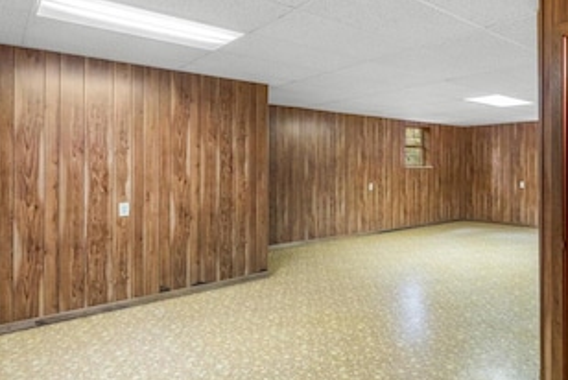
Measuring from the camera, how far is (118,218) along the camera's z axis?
13.5 feet

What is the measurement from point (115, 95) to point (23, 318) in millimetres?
1865

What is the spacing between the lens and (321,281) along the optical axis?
15.5ft

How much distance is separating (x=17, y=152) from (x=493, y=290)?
422 cm

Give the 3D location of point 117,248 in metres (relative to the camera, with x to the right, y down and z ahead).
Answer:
(-1.37, 0.48, 4.11)

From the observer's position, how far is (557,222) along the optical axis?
201 centimetres

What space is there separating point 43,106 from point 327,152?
4263 millimetres

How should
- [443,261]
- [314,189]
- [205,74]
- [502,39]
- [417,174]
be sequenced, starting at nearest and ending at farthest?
[502,39]
[205,74]
[443,261]
[314,189]
[417,174]

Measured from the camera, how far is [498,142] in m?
8.29

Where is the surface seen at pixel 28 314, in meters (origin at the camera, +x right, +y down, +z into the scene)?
(-1.87, 0.93, 3.77)

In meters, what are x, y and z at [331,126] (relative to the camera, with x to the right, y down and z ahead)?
(0.83, -1.06, 7.18)

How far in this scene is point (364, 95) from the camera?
213 inches

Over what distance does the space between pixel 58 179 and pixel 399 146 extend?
5.83 metres

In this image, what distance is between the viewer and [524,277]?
4.49 metres

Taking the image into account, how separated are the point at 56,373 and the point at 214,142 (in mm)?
2380

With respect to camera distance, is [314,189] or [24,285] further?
[314,189]

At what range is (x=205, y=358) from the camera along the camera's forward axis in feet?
9.79

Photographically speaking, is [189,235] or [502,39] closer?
[502,39]

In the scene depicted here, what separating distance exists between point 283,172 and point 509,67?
3.76 m

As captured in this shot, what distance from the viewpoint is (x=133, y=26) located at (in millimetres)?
3043

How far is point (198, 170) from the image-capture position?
451 centimetres

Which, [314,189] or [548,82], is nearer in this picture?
[548,82]

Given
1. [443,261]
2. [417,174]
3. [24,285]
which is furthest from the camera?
[417,174]
